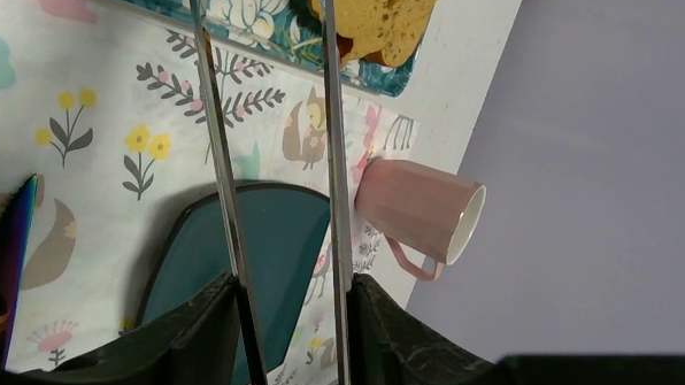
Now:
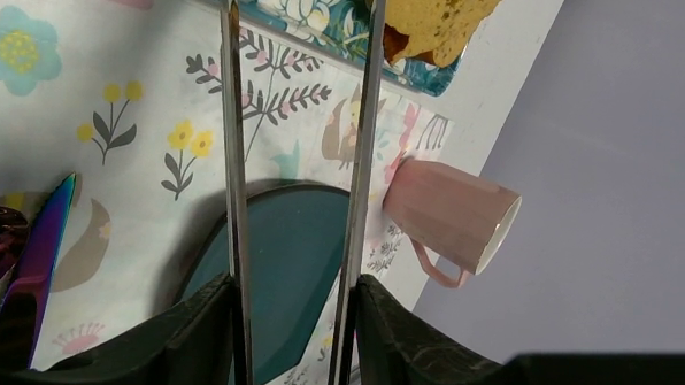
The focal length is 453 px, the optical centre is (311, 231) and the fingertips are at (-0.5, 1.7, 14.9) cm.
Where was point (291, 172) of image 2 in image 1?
[253, 173]
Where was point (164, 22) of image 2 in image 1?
[112, 34]
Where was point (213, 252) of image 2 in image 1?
[174, 251]
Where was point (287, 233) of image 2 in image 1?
[254, 232]
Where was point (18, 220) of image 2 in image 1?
out of view
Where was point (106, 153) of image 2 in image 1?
[65, 156]
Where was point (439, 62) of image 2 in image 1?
[390, 63]
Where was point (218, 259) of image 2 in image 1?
[179, 257]
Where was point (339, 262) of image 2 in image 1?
[312, 262]
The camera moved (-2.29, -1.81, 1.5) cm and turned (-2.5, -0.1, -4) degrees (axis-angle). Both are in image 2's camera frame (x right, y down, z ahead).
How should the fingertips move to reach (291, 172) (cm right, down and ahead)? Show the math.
Match in image 1: (253, 173)
Lens distortion: small
Corrected for the turn = (253, 173) rotated by (2.5, 0.1, 4) degrees = (258, 149)
Parallax in x = 258 - 291 = -33 px
Pixels from centre = 258 - 311 = -53 px
Depth = (focal length · move right - pixels from centre · move ahead) / parallax = (453 · (-2.29) - (-53) · 1.5) / (-33) = (-1037.37 - (-79.5)) / (-33) = -957.87 / (-33) = 29.0 cm
Right of the camera = (x - centre x) · depth / focal length = (291 - 311) · 29.0 / 453 = -1.3 cm
Down from the camera = (y - centre y) · depth / focal length = (172 - 231) · 29.0 / 453 = -3.8 cm
Offset = (right, down, depth) - fingertips = (-1.3, -3.8, 29.0) - (-0.5, 1.7, 14.9) = (-0.8, -5.5, 14.1) cm
If I closed now, would that point be between the fingertips? no
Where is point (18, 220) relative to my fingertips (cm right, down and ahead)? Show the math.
Match in image 1: out of view, so can't triangulate
Depth ≈ 15.0 cm
Right of the camera = (x - centre x) · depth / focal length = (18 - 311) · 15.0 / 453 = -9.7 cm
Down from the camera = (y - centre y) · depth / focal length = (220 - 231) · 15.0 / 453 = -0.4 cm
Offset = (right, down, depth) - fingertips = (-9.7, -0.4, 15.0) - (-0.5, 1.7, 14.9) = (-9.2, -2.1, 0.1) cm
If I closed now, would that point be between the fingertips? no
